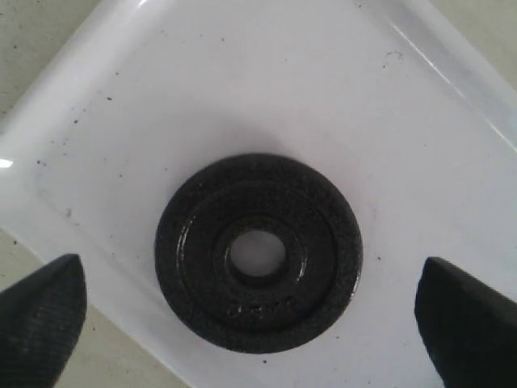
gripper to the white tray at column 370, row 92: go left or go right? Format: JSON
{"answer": "right"}

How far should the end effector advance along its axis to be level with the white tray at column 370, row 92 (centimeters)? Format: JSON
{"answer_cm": 7.7}

